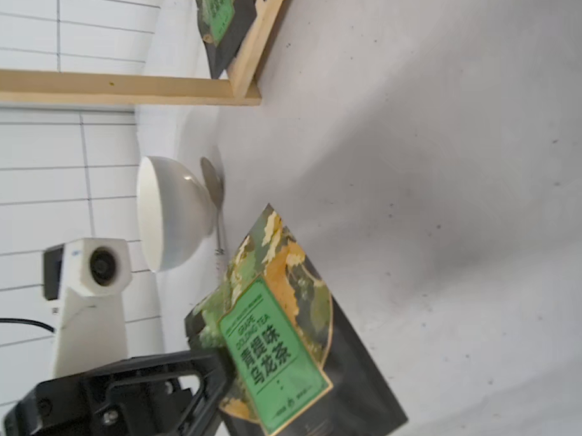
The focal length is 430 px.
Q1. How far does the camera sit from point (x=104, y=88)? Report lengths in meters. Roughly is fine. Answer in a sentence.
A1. Seen from the camera, point (x=104, y=88) lies at a depth of 0.29 meters.

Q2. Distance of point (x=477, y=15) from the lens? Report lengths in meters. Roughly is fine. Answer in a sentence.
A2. The distance from the camera to point (x=477, y=15) comes out to 0.18 meters.

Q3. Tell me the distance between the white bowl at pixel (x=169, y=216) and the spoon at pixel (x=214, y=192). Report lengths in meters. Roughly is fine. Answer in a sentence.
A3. The estimated distance from the spoon at pixel (x=214, y=192) to the white bowl at pixel (x=169, y=216) is 0.06 meters.

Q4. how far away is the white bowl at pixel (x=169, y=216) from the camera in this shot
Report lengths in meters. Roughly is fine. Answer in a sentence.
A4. From the look of it, the white bowl at pixel (x=169, y=216) is 0.41 meters from the camera.

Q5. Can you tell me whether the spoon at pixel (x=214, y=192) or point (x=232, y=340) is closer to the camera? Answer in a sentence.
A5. Of the spoon at pixel (x=214, y=192) and point (x=232, y=340), nearest the camera position is point (x=232, y=340).

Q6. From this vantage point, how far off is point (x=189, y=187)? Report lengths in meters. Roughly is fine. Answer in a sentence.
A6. The z-distance from the camera to point (x=189, y=187) is 0.42 meters.

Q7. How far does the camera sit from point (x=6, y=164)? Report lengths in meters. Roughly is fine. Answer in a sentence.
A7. The scene depth at point (x=6, y=164) is 0.72 meters.

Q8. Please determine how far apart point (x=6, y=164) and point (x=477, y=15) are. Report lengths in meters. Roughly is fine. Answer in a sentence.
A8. The vector from point (x=6, y=164) to point (x=477, y=15) has a length of 0.80 meters.

